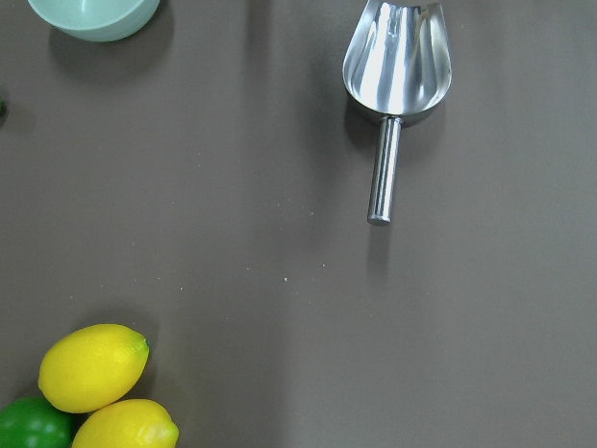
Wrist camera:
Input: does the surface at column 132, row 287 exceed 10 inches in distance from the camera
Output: Yes.
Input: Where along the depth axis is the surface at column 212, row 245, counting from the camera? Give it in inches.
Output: 16.5 inches.
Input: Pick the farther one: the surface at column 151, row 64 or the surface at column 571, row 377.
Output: The surface at column 151, row 64.
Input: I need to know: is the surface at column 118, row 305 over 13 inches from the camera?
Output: Yes.
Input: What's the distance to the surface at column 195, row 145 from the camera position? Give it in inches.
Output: 17.3 inches.
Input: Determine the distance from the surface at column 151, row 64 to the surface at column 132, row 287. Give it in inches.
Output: 9.0 inches.
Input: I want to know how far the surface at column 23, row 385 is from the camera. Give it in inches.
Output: 16.2 inches.
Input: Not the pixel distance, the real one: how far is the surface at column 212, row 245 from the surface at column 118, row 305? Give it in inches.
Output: 4.1 inches.
